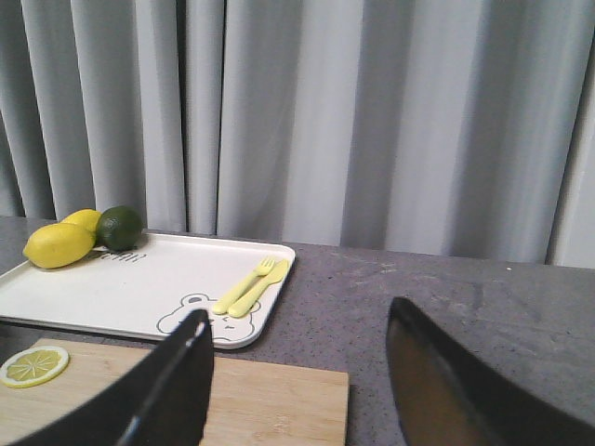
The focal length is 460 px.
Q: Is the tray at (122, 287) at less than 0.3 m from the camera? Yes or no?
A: No
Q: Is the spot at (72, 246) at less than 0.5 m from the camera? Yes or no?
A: No
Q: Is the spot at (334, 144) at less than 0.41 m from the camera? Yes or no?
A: No
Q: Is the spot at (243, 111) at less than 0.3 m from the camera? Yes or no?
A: No
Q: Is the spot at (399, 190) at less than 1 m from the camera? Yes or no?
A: Yes
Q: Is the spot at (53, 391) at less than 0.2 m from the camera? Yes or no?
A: No
